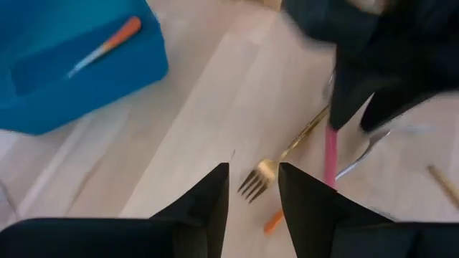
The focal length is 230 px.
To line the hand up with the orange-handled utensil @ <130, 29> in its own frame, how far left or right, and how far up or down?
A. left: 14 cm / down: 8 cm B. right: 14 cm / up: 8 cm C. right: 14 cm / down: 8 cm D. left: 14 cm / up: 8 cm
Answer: D. left: 14 cm / up: 8 cm
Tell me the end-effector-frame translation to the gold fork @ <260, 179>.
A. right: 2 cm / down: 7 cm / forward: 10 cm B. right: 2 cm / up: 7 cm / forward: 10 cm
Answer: A. right: 2 cm / down: 7 cm / forward: 10 cm
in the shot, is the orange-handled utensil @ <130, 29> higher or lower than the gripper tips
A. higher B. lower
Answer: A. higher
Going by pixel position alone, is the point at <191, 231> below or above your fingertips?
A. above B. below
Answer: B. below
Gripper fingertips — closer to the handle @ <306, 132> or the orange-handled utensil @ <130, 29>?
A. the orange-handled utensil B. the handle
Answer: B. the handle
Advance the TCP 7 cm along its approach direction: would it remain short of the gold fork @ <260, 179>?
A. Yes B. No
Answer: A. Yes
